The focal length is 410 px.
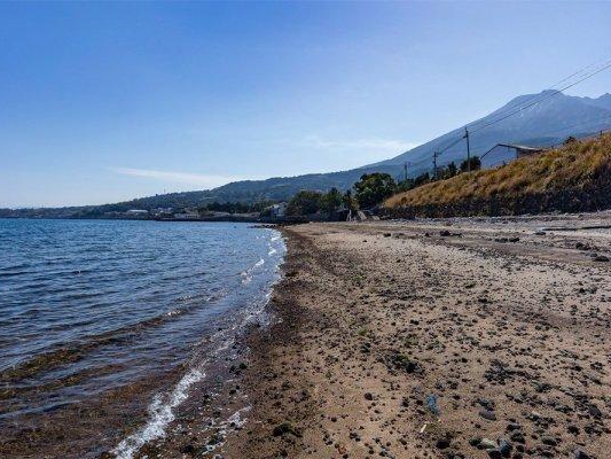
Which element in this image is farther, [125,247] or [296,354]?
[125,247]

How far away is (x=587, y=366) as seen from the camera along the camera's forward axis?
6.31 meters

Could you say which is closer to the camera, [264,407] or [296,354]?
[264,407]

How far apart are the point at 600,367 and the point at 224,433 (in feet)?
18.9

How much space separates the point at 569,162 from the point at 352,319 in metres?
32.0

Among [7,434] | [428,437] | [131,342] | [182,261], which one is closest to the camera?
[428,437]

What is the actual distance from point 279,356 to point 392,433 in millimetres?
4363

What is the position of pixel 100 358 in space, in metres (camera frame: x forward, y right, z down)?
(10.10, -4.93, 3.11)

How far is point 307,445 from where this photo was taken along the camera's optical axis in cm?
537

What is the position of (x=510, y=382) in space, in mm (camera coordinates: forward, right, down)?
(6107, 3059, 2283)

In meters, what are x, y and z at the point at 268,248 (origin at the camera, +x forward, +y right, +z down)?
(46.33, -4.07, 2.13)

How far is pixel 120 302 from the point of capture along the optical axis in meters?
17.0

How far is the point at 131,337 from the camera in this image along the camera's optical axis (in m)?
11.7

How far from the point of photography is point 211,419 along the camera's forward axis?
662 cm

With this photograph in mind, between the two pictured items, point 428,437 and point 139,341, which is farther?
point 139,341

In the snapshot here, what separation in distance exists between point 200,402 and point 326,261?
18.0m

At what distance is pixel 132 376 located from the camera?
8.81 metres

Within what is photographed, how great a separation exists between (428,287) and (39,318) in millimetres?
13261

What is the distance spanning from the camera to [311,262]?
26029mm

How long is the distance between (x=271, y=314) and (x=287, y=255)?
67.3 ft

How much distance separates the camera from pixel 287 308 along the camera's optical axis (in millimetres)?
14049

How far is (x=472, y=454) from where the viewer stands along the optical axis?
4.59 meters

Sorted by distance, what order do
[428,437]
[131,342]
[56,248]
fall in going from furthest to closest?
[56,248] > [131,342] > [428,437]
